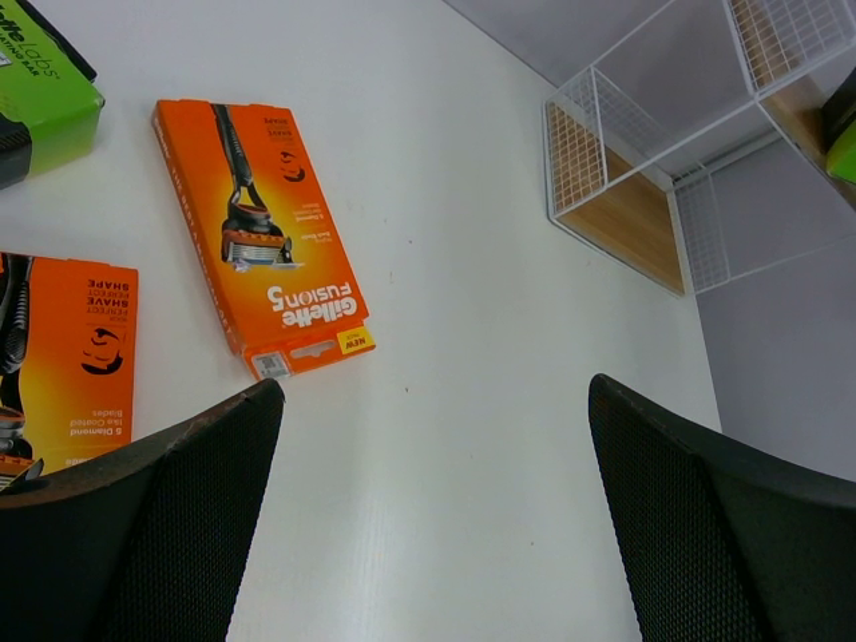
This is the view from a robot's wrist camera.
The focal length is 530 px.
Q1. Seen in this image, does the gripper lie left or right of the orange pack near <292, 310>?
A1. right

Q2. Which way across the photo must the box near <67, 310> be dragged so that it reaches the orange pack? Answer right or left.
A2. right

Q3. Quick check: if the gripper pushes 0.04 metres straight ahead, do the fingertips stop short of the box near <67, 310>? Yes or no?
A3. Yes

